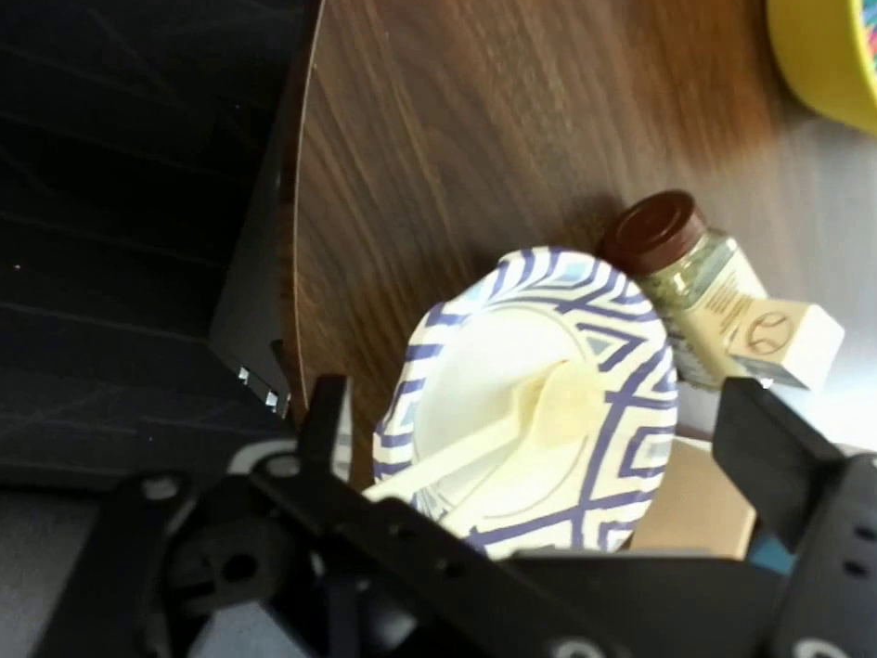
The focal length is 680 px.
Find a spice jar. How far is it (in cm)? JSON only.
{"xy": [700, 290], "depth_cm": 30.6}
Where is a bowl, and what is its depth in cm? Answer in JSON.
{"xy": [634, 388], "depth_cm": 28.1}
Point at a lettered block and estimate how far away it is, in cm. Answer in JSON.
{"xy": [789, 341], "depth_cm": 29.4}
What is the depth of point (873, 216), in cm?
42.1
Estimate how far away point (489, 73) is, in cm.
28.8
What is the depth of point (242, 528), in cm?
11.1
